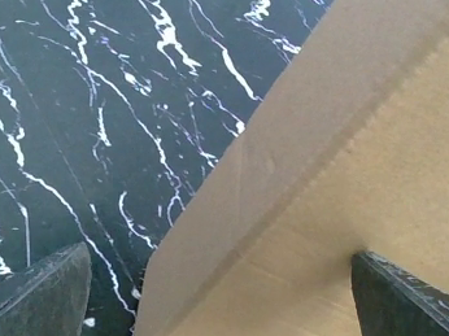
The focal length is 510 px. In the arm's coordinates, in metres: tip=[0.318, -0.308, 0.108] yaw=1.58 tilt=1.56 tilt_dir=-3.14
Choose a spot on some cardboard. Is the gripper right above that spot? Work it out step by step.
Cardboard: at (448, 130)
Spot straight below the gripper: (210, 276)
Gap right in the image: about 0.021 m
Gap up in the image: about 0.005 m
Image right, in the arm's axes = (cos(yaw), sin(yaw)) = (cos(1.58), sin(1.58)) = (-0.009, 1.000)
Image up, in the arm's axes = (-sin(yaw), cos(yaw)) = (-1.000, -0.009)
Move = gap right * image right + gap up * image up = 0.021 * (-0.009, 1.000) + 0.005 * (-1.000, -0.009) = (-0.005, 0.021) m
Target = tip + move = (0.318, -0.308) + (-0.005, 0.021) = (0.313, -0.287) m
Length of the move = sqrt((-0.005)^2 + 0.021^2) = 0.022 m
Lined up (within 0.02 m)? 0.022 >= 0.02, so no
